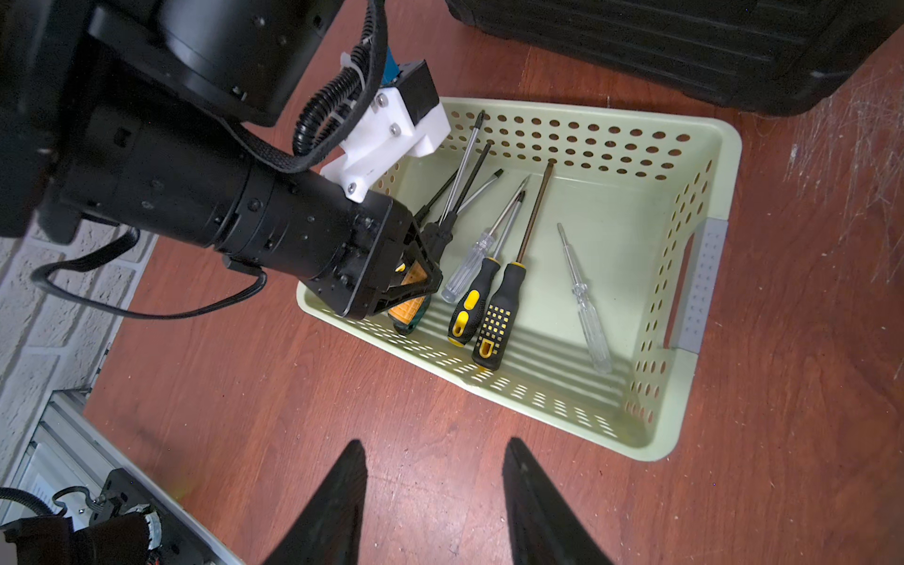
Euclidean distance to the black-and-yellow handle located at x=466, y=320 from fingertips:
7.8in
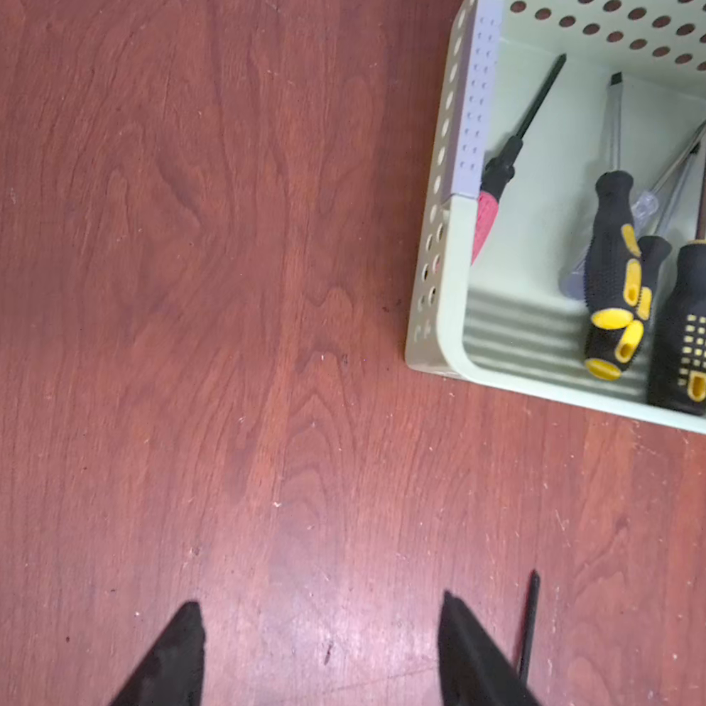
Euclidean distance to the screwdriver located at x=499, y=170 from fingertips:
9.3in
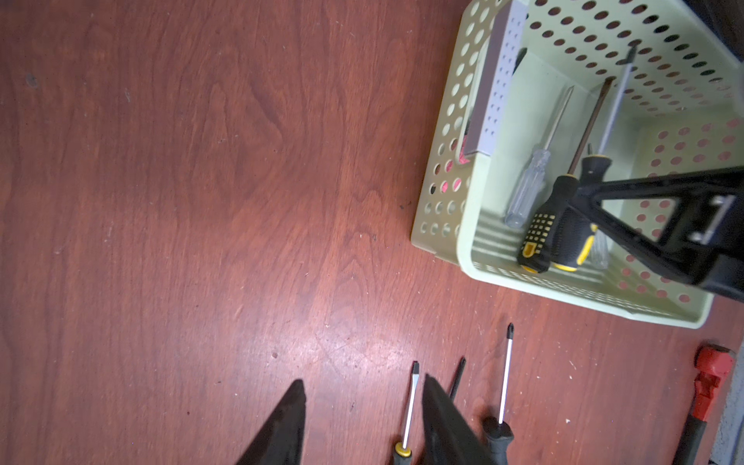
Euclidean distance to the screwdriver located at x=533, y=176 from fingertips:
10.0in
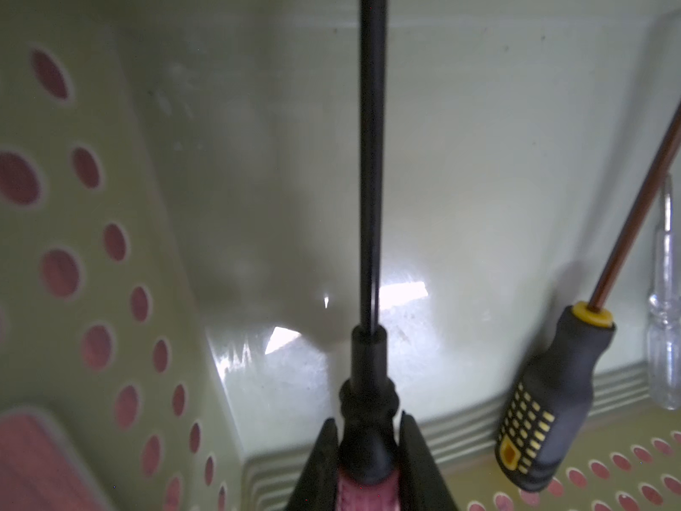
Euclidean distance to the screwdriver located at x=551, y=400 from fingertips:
3.3in
